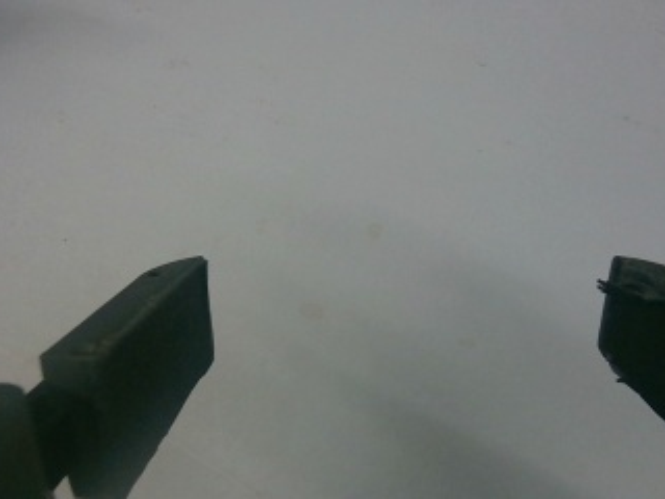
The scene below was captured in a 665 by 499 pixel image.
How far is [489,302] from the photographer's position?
0.540 ft

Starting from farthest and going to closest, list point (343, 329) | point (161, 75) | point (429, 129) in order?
point (161, 75)
point (429, 129)
point (343, 329)

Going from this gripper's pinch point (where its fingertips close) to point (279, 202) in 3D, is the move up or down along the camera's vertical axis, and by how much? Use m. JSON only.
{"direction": "up", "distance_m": 0.027}

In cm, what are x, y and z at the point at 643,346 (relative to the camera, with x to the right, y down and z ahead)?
(5.6, 1.7, 7.7)

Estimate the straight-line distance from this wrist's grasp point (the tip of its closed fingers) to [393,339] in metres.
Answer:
0.057

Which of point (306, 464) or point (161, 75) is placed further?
point (161, 75)

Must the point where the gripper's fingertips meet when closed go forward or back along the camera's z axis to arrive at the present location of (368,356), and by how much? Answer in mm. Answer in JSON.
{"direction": "forward", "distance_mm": 48}

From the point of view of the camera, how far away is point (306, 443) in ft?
0.483

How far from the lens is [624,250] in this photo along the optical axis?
0.169m

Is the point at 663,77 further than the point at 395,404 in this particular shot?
Yes

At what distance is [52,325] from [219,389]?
0.073m

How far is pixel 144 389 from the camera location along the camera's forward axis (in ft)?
0.244

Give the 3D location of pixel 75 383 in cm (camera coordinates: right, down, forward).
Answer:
(-3.5, 1.8, 6.4)

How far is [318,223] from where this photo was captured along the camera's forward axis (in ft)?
0.623

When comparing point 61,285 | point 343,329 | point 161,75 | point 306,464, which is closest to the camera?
point 306,464

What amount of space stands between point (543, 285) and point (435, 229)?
0.047 metres

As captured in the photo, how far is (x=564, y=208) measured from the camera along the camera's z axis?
18.2 cm

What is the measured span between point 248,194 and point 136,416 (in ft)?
0.455

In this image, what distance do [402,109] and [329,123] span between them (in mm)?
36

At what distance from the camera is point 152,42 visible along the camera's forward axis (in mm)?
265

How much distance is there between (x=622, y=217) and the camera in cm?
17.7

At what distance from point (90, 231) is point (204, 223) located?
0.162ft

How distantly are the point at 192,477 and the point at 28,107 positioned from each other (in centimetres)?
21.1

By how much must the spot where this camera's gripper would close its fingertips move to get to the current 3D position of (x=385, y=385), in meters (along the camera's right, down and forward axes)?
(0.002, 0.040, 0.042)

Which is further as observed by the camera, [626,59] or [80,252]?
[626,59]

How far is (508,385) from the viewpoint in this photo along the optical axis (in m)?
0.149

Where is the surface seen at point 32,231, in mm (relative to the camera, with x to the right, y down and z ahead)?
(-129, -8, 203)
